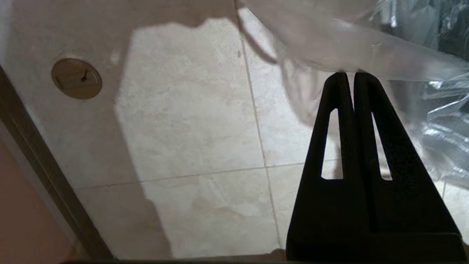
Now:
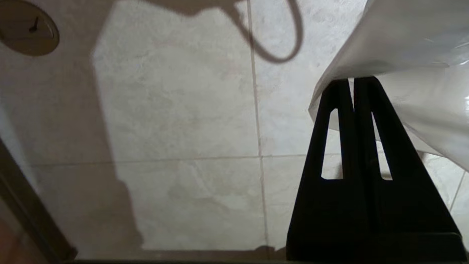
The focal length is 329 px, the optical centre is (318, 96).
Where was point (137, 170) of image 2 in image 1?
[165, 186]
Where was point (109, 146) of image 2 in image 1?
[142, 167]
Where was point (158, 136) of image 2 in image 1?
[181, 156]
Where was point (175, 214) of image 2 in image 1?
[199, 223]
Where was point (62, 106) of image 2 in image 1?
[105, 137]
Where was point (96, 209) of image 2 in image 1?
[134, 222]
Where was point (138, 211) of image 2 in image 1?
[168, 223]
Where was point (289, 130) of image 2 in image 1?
[287, 143]
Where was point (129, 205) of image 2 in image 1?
[160, 218]
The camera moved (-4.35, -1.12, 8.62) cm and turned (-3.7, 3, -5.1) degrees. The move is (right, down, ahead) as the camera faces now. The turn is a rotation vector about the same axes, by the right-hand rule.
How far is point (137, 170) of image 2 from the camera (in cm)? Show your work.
Match in image 1: (165, 186)
Lens distortion: small
With the camera's turn undone = (165, 186) rotated by (3.7, -3, 5.1) degrees = (139, 151)
Shift in y = 151 − 170 = -19 px
Pixels from centre = 151 − 96 = 55 px
Depth = (focal length × move down − pixels from centre × move ahead) / shift = (329 × (-1.12) − 55 × 8.62) / (-19) = (-368.48 − 474.1) / (-19) = -842.58 / (-19) = 44.3 cm
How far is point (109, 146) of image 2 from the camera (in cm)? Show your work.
Match in image 1: (142, 167)
Lens distortion: small
With the camera's turn undone = (142, 167) rotated by (3.7, -3, 5.1) degrees = (116, 130)
Shift in y = 130 − 146 = -16 px
Pixels from centre = 130 − 96 = 34 px
Depth = (focal length × move down − pixels from centre × move ahead) / shift = (329 × (-1.12) − 34 × 8.62) / (-16) = (-368.48 − 293.08) / (-16) = -661.56 / (-16) = 41.3 cm
